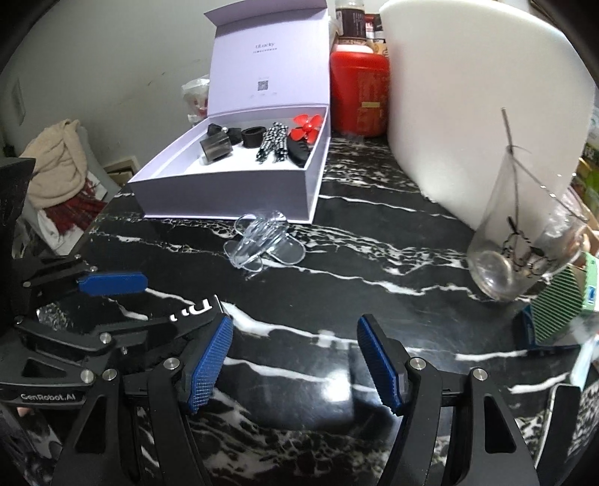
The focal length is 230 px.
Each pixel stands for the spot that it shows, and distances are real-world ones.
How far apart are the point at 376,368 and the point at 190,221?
0.24 m

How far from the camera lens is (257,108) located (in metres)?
0.33

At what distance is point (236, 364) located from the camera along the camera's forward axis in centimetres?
14.0

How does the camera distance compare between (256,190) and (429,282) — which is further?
(256,190)

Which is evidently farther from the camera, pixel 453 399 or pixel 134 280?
pixel 134 280

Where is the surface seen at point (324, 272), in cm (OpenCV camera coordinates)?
(2.3, 1.4, 18.2)

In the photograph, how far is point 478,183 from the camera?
161 millimetres

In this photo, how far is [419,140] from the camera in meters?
0.22

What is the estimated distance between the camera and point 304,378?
5.17 inches

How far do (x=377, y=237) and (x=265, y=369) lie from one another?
0.15 m

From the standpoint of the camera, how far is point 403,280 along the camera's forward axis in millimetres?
169

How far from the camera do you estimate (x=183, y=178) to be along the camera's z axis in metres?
0.20

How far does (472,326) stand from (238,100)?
1.472 feet

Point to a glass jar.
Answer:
[524,243]

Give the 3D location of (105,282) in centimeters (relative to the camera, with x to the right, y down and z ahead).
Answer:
(-14.1, 2.1, 12.8)

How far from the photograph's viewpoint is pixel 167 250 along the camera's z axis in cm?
21.7

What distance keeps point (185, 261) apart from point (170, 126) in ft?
2.27
